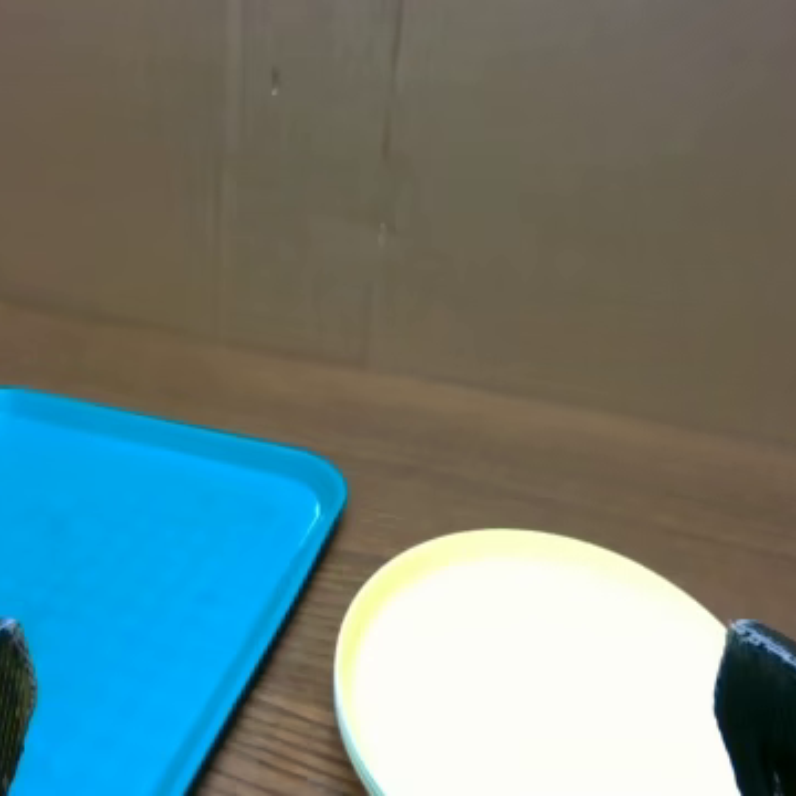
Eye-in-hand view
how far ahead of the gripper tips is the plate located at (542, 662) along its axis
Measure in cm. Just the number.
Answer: 18.3
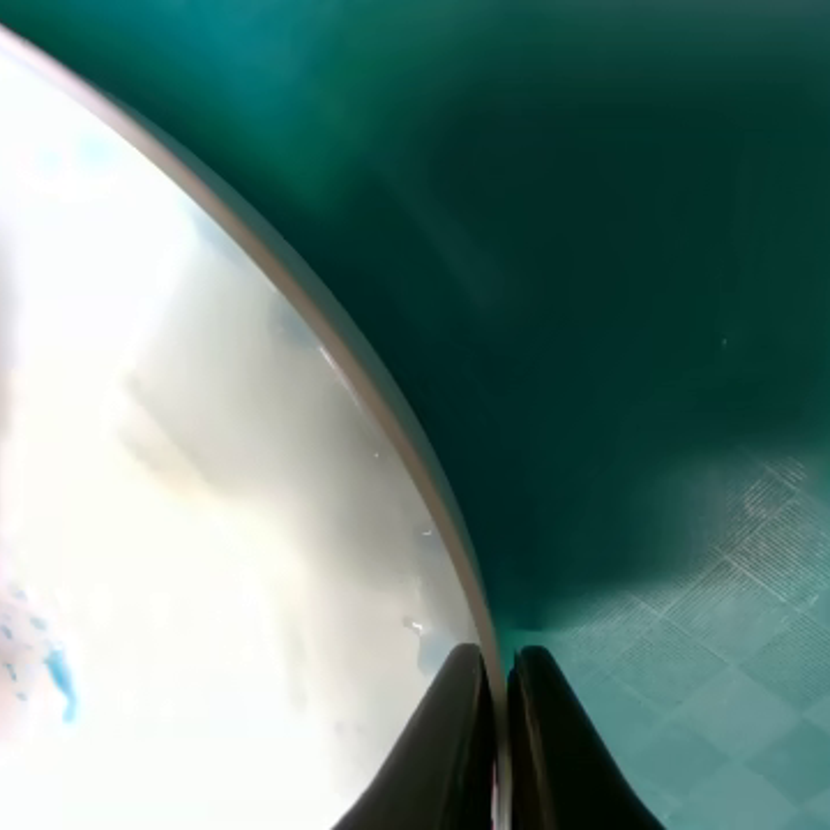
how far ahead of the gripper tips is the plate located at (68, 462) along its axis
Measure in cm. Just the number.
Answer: 2.2
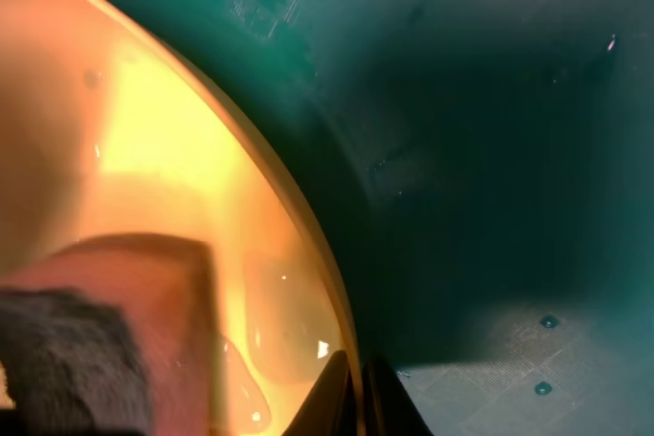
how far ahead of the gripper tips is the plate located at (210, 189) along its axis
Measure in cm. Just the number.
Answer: 1.5
